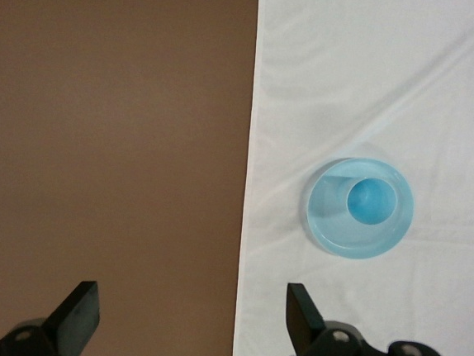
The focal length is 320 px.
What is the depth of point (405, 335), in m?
0.61
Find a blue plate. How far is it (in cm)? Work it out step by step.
Pixel: (361, 201)
Edge pixels: (307, 208), (413, 208)
Span in pixels = 413 - 307 = 106 px
Real span ≈ 18.8 cm
Distance from the camera = focal length · real span / span in pixels = 320 · 18.8 / 106 = 56.8 cm
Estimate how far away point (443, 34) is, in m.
0.53
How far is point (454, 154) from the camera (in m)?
0.56
